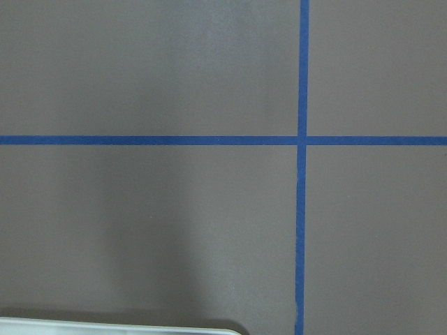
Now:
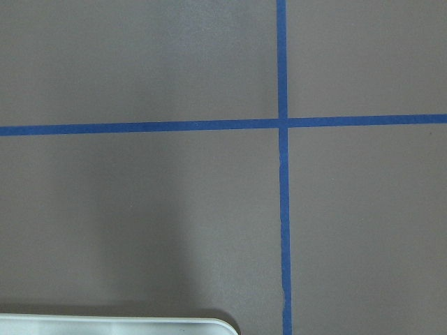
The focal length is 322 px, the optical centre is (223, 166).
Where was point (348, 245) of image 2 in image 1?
[361, 262]
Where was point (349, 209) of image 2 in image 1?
[363, 226]
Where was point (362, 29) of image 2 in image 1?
[382, 52]
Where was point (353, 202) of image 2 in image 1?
[368, 220]
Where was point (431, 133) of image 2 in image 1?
[446, 155]
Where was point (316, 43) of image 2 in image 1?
[337, 64]
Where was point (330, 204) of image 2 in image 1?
[345, 222]
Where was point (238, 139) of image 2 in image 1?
[257, 154]
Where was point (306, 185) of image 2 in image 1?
[322, 202]
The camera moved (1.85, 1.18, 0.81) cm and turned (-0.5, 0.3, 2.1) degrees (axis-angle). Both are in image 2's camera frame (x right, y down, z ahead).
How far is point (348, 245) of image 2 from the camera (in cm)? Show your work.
Match in image 1: (361, 262)
Lens distortion: small
With the camera's turn undone = (361, 262) rotated by (0.5, -0.3, -2.1) degrees = (362, 254)
Disparity in x = 362 − 348 = 14 px
Pixels from centre = 362 − 223 = 139 px
Depth = (focal length × move right − pixels from centre × move ahead) / disparity = (322 × 1.85 − 139 × 0.81) / 14 = (595.7 − 112.59) / 14 = 483.11 / 14 = 34.5 cm
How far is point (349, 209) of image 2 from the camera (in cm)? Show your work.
Match in image 1: (363, 226)
Lens distortion: small
With the camera's turn undone = (363, 226) rotated by (0.5, -0.3, -2.1) degrees = (363, 218)
Disparity in x = 363 − 349 = 14 px
Pixels from centre = 363 − 223 = 140 px
Depth = (focal length × move right − pixels from centre × move ahead) / disparity = (322 × 1.85 − 140 × 0.81) / 14 = (595.7 − 113.4) / 14 = 482.3 / 14 = 34.5 cm
